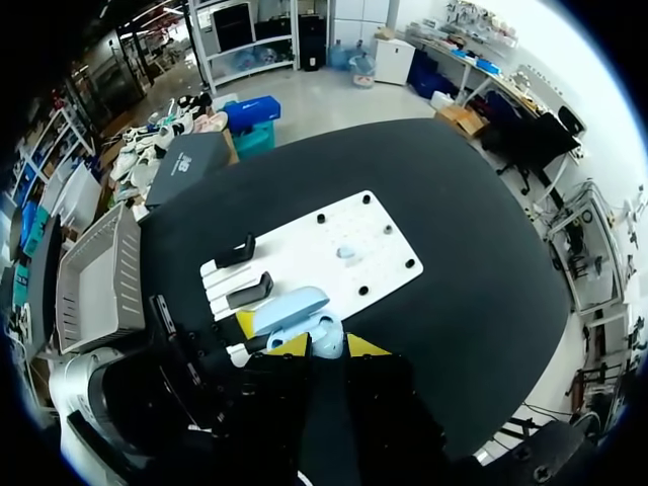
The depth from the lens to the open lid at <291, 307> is 0.112 metres.
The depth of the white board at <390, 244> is 0.305 metres.
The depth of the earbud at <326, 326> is 0.110 metres.
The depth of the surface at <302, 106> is 1.674 metres.
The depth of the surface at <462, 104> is 1.577 metres.
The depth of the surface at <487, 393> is 0.224 metres.
